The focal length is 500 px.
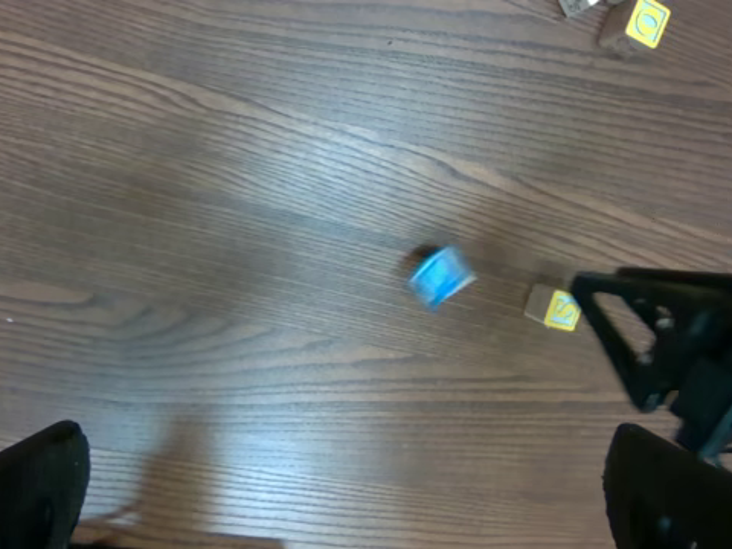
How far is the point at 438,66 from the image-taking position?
0.378 m

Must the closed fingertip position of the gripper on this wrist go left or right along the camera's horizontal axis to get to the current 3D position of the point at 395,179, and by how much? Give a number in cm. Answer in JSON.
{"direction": "right", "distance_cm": 2.8}

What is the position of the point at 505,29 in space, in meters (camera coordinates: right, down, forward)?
(0.107, -0.188, 0.385)

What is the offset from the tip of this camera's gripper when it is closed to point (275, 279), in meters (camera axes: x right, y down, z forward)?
(-0.064, -0.030, 0.283)

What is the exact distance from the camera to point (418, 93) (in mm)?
378

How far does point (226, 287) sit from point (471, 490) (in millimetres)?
289

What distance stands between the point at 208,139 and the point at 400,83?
148 mm

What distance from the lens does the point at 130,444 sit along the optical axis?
37.4 cm

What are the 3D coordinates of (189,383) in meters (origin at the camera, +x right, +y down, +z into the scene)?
(-0.137, 0.085, 0.377)

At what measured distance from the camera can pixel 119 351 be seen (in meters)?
0.360

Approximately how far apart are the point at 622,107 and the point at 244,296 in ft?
1.137

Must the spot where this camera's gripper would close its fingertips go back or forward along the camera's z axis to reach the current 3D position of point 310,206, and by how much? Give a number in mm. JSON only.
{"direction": "forward", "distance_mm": 279}

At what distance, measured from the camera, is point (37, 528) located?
0.078m

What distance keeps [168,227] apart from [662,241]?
421 millimetres

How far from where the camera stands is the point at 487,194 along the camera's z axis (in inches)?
16.01

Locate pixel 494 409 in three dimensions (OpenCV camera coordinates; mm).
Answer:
(114, 120, 446)

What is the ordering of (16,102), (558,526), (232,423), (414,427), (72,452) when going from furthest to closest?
(558,526), (414,427), (232,423), (16,102), (72,452)

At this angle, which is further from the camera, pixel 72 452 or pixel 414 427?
pixel 414 427

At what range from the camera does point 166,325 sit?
365 mm

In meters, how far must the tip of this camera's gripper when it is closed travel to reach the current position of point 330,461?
0.347

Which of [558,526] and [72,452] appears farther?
[558,526]

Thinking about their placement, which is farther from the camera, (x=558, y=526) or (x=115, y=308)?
(x=558, y=526)

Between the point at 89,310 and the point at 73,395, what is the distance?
0.068 metres

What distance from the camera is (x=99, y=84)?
12.79 inches

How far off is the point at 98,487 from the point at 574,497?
0.428 metres

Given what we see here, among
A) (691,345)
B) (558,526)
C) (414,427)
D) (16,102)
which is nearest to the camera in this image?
(691,345)

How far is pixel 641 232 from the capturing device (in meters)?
0.447
